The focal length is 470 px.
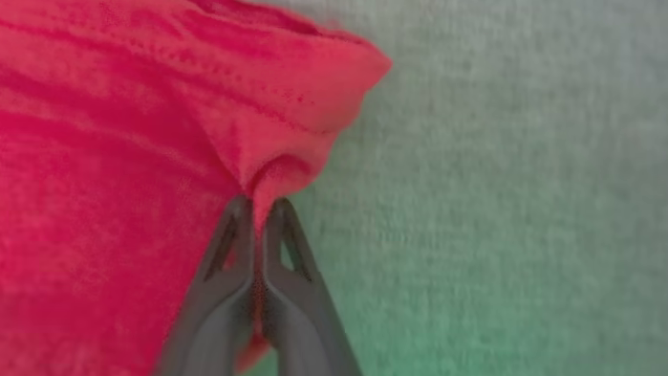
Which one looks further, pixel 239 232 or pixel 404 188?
pixel 404 188

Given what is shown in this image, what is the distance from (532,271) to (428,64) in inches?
2.27

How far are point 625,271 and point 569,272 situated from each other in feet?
0.05

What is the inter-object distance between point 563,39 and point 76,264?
0.14 metres

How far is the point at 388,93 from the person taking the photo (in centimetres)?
12.7

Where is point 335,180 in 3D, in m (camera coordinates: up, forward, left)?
(0.002, 0.124, 0.000)

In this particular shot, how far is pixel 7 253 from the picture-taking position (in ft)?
0.35

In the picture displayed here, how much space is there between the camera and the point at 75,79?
0.11 m

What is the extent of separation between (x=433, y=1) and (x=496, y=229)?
0.203 ft

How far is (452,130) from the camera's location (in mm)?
129

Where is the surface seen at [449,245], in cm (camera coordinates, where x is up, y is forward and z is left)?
(-1.4, 12.9, -2.8)

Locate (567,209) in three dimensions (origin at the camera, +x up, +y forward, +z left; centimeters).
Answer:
(-0.5, 13.3, -5.8)

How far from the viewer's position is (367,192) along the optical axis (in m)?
0.13

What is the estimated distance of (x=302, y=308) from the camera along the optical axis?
7.5 centimetres

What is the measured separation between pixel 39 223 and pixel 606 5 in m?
0.16

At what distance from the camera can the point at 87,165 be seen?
0.386ft

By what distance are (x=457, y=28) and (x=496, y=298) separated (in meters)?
0.07

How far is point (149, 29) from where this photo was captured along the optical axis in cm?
10.2

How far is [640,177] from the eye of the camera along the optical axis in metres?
0.14

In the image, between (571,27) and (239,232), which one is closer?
(239,232)
